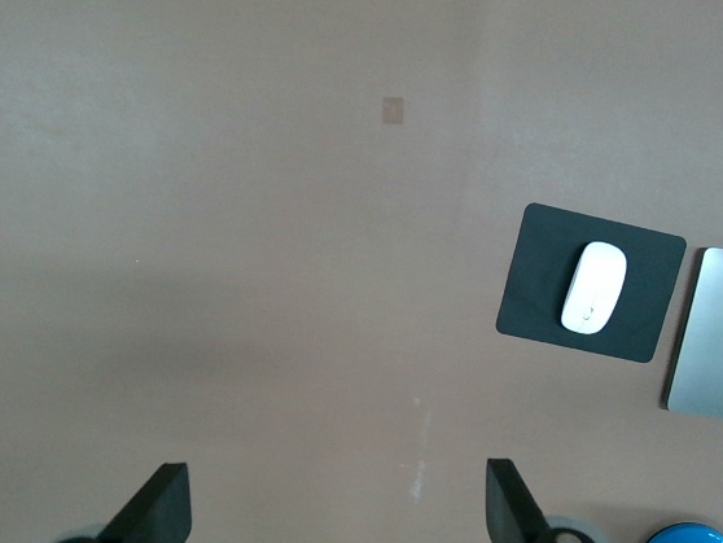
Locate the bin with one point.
I don't see the bin anywhere in the frame.
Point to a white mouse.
(592,289)
